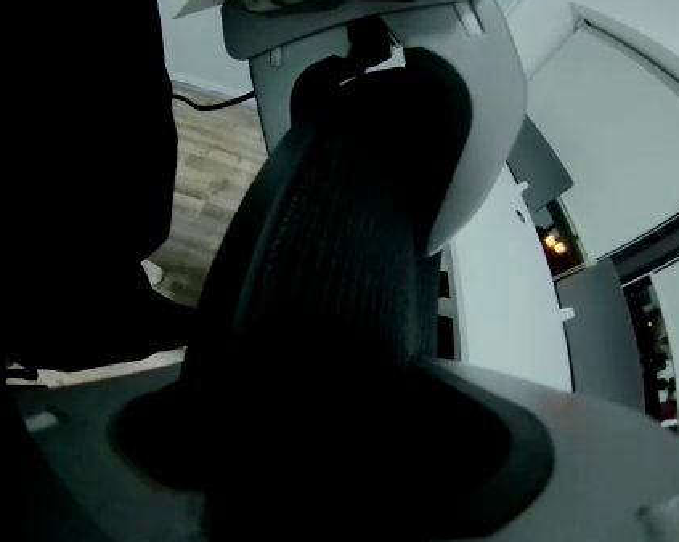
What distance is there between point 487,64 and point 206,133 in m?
1.94

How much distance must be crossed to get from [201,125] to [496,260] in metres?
1.98

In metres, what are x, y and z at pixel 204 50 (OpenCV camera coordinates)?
(-1.097, -1.748, 1.290)

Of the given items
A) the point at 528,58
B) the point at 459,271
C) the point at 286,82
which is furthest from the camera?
the point at 528,58

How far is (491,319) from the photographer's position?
58.0cm

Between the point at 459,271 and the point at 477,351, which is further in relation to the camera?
the point at 459,271

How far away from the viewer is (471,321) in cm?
54.5

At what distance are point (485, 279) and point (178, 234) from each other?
1422 mm

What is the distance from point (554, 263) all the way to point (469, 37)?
1.43 meters

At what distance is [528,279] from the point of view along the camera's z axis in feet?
2.43

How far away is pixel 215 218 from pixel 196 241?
0.18 m

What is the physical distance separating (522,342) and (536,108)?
5.014ft

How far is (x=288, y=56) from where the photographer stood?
0.07 m

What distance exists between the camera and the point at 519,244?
0.81m

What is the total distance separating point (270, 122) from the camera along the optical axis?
0.312 ft

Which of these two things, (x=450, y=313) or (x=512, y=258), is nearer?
(x=450, y=313)

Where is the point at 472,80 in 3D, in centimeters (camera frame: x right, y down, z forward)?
(4.6, -6.2, 6.0)

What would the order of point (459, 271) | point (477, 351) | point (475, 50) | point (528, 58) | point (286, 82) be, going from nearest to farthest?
point (475, 50) < point (286, 82) < point (477, 351) < point (459, 271) < point (528, 58)

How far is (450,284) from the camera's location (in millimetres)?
601

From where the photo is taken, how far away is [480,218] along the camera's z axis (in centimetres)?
73.9

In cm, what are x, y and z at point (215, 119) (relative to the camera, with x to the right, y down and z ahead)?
(-96.2, -115.1, 150.0)

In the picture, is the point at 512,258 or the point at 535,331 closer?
the point at 535,331

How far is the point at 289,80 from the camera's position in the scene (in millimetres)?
79
